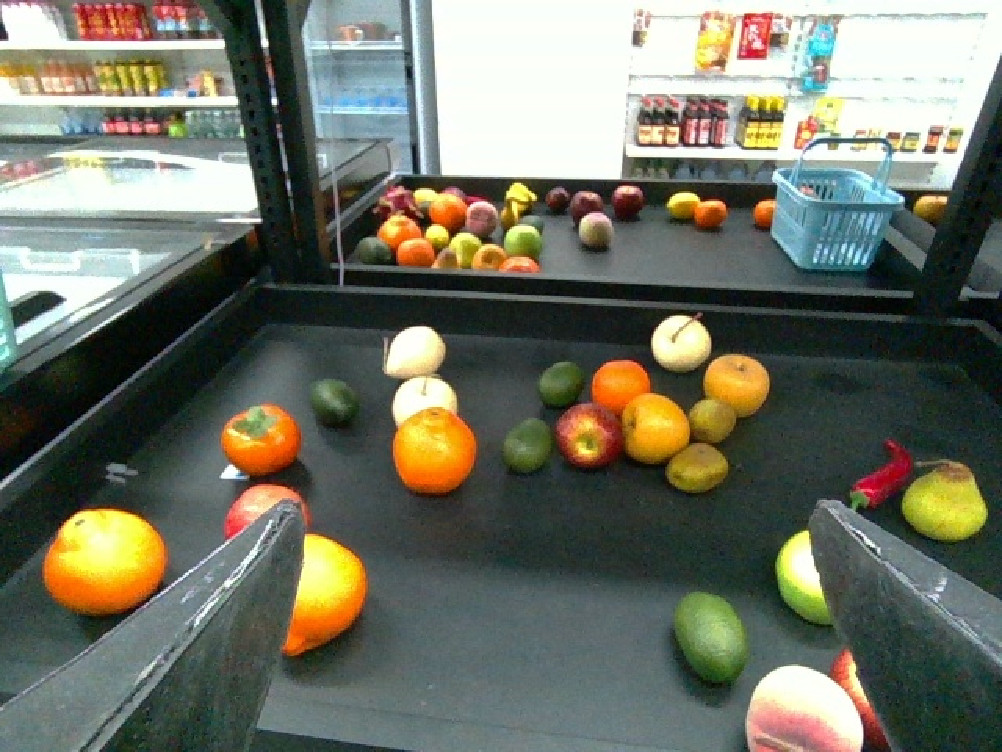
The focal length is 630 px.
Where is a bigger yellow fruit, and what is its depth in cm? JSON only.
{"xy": [655, 423], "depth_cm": 73.8}
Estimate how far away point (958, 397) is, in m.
0.878
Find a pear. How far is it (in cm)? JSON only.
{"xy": [944, 508], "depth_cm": 62.1}
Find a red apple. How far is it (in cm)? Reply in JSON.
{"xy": [589, 431], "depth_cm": 73.7}
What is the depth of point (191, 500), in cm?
71.9
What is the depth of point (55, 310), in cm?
80.3
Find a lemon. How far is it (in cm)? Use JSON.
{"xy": [683, 204], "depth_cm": 163.8}
